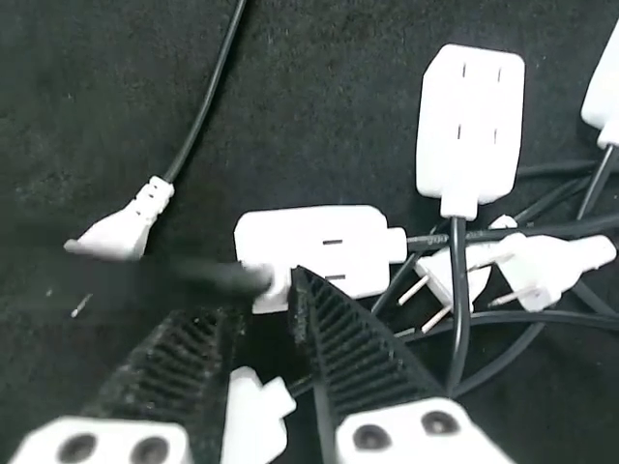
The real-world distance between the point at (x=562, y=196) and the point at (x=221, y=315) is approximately 11.5 centimeters.
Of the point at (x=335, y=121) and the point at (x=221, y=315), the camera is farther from the point at (x=335, y=121).
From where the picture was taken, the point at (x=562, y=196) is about 14.4 centimeters away.
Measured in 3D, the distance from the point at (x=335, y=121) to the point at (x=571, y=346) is 10.8 centimeters.
